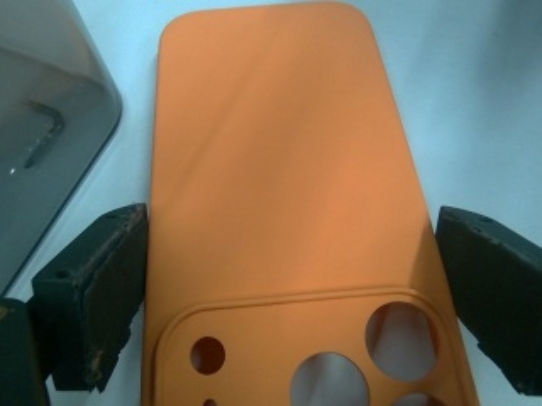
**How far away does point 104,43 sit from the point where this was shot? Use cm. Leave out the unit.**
14.0

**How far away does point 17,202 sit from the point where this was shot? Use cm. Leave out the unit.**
11.1

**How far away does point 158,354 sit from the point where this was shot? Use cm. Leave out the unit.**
7.0

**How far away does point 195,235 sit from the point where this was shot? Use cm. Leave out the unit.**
8.2

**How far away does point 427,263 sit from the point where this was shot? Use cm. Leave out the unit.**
8.0

